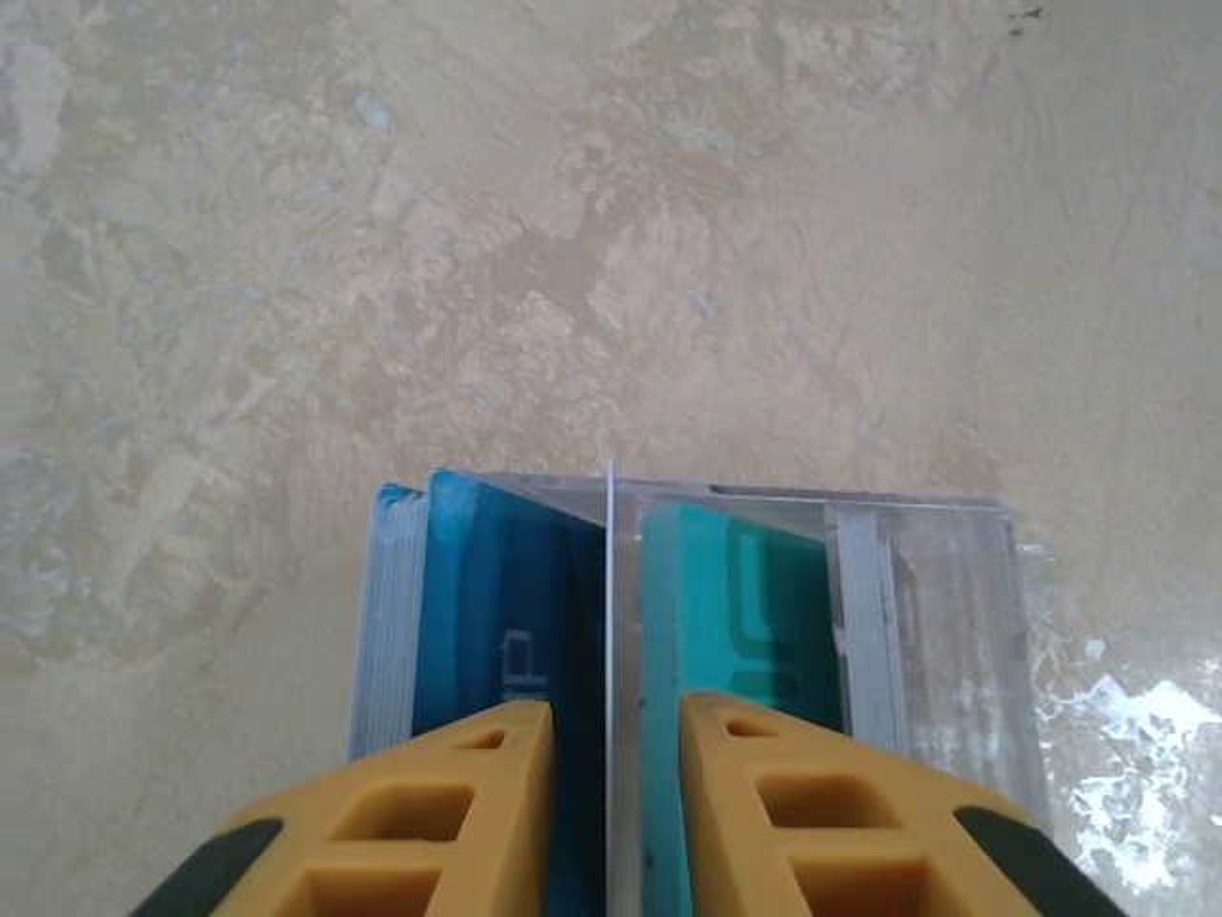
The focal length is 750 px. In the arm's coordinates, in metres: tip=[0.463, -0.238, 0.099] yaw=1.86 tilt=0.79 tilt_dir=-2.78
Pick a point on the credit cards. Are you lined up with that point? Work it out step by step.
Credit cards: pixel (736, 604)
Where the gripper would land if lowered vertically: (619, 722)
Error right in the image: about 0.019 m
Error up in the image: about 0.018 m
Image right, in the arm's axes = (cos(yaw), sin(yaw)) = (cos(1.86), sin(1.86)) = (-0.285, 0.958)
Image up, in the arm's axes = (-sin(yaw), cos(yaw)) = (-0.958, -0.285)
Move = error right * image right + error up * image up = 0.019 * (-0.285, 0.958) + 0.018 * (-0.958, -0.285) = (-0.023, 0.013) m
Target = tip + move = (0.463, -0.238) + (-0.023, 0.013) = (0.440, -0.225) m
Length of the move = sqrt((-0.023)^2 + 0.013^2) = 0.026 m
Lined up (within 0.02 m)? 0.026 >= 0.02, so no
